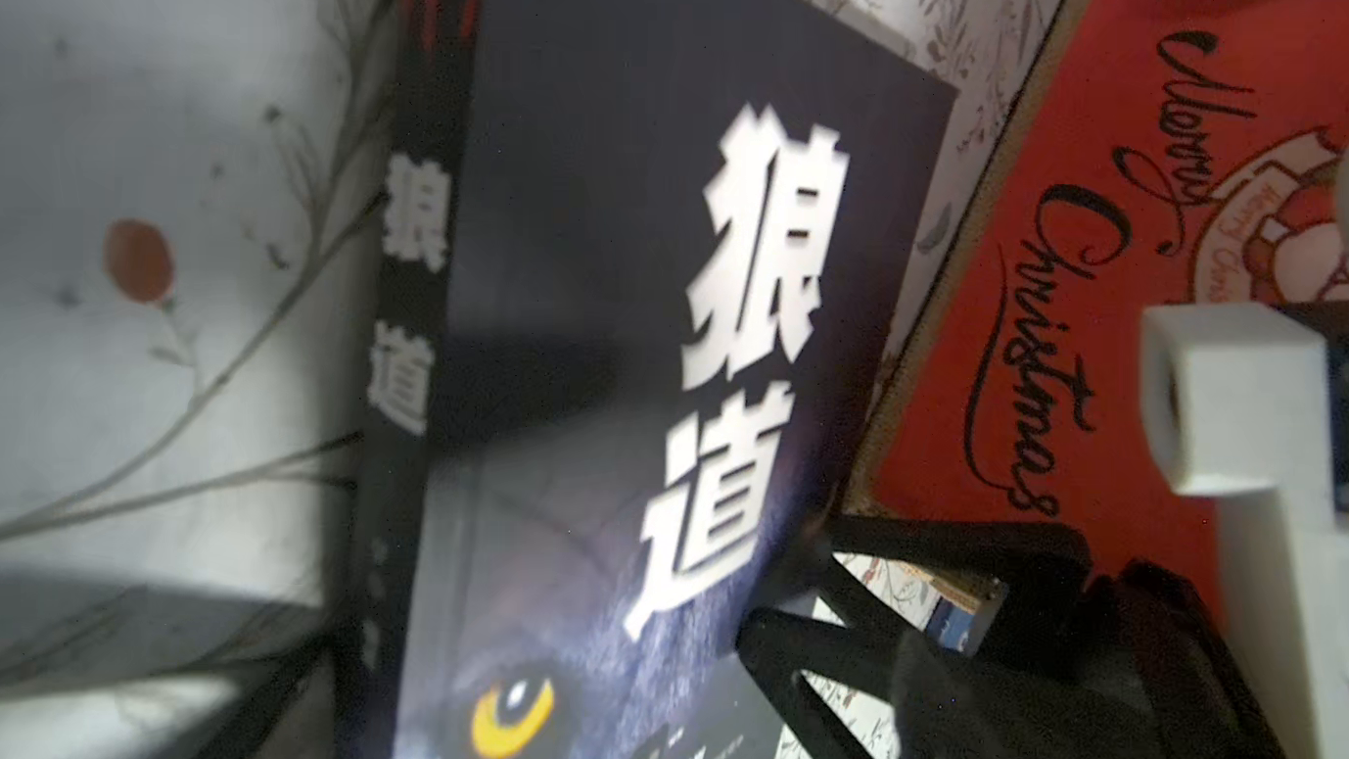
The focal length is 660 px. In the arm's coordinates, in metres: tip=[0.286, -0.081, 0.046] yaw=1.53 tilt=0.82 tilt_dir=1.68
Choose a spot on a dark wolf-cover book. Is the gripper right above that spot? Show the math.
Dark wolf-cover book: at (664, 157)
Spot straight below the gripper: (566, 623)
Gap right in the image ≈ 0.017 m
Gap up in the image ≈ 0.066 m
Image right, in the arm's axes = (cos(yaw), sin(yaw)) = (cos(1.53), sin(1.53)) = (0.041, 0.999)
Image up, in the arm's axes = (-sin(yaw), cos(yaw)) = (-0.999, 0.041)
Move = gap right × image right + gap up × image up = 0.017 × (0.041, 0.999) + 0.066 × (-0.999, 0.041) = (-0.065, 0.020) m
Goal = tip + move = (0.286, -0.081) + (-0.065, 0.020) = (0.221, -0.061) m
Length of the move = √((-0.065)² + 0.020²) = 0.068 m
Lined up (within 0.02 m)? 0.068 ≥ 0.02, so no
